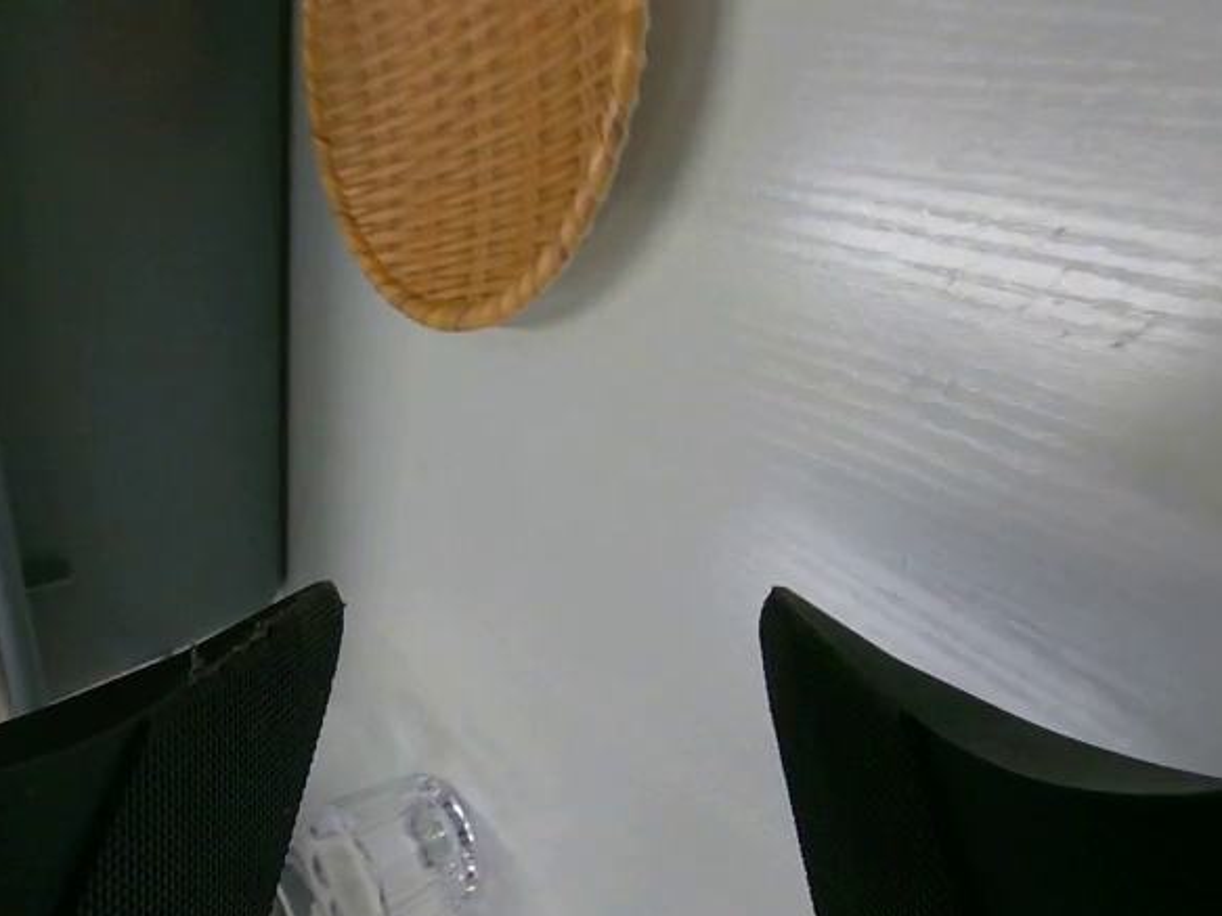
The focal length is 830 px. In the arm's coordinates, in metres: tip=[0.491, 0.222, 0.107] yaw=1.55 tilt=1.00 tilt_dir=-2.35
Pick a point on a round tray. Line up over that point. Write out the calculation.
Round tray: at (466, 116)
Where the gripper would land: (823, 514)
Error right in the image: about -0.130 m
Error up in the image: about 0.108 m
Image right, in the arm's axes = (cos(yaw), sin(yaw)) = (cos(1.55), sin(1.55)) = (0.021, 1.000)
Image up, in the arm's axes = (-sin(yaw), cos(yaw)) = (-1.000, 0.021)
Move = error right * image right + error up * image up = -0.130 * (0.021, 1.000) + 0.108 * (-1.000, 0.021) = (-0.111, -0.128) m
Target = tip + move = (0.491, 0.222) + (-0.111, -0.128) = (0.380, 0.094) m
Length of the move = sqrt((-0.111)^2 + (-0.128)^2) = 0.169 m
Lined up to begin with (within 0.02 m)? 0.169 >= 0.02, so no
